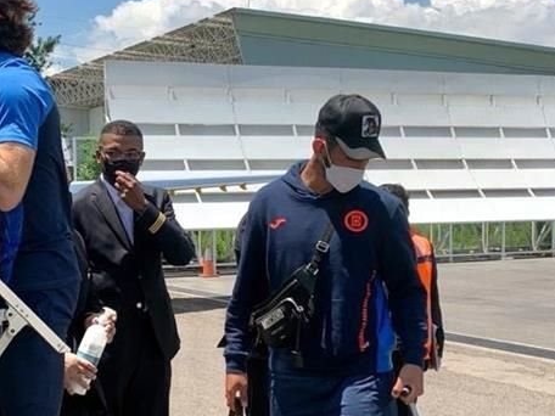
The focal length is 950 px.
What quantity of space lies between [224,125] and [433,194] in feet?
19.7

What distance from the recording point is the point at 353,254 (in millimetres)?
3603

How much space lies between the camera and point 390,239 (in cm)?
365

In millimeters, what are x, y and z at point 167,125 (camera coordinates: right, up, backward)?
(-2435, 1816, -21103)

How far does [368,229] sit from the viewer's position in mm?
3642

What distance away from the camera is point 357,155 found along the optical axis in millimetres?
3581

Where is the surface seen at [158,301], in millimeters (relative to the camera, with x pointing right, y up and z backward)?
(-588, -462, -4693)

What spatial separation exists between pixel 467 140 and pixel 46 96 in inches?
936

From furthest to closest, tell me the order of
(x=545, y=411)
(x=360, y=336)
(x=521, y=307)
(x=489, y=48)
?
(x=489, y=48), (x=521, y=307), (x=545, y=411), (x=360, y=336)

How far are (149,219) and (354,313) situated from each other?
4.77 ft

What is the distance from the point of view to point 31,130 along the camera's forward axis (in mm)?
2779

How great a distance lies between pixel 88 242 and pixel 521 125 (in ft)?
77.2

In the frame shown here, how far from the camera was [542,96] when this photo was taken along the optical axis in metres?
27.5

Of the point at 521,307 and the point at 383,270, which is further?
the point at 521,307

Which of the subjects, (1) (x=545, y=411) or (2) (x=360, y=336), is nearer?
(2) (x=360, y=336)

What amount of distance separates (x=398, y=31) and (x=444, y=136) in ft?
73.1

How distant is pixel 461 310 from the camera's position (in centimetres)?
1543

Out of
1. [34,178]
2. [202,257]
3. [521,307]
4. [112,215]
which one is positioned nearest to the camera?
[34,178]

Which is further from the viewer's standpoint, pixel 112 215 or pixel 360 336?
pixel 112 215

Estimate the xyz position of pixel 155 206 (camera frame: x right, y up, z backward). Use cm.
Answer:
(-61, 1, -474)

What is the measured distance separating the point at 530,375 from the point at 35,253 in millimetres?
7964

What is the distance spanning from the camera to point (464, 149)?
84.5ft

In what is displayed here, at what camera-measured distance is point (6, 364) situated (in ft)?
9.33
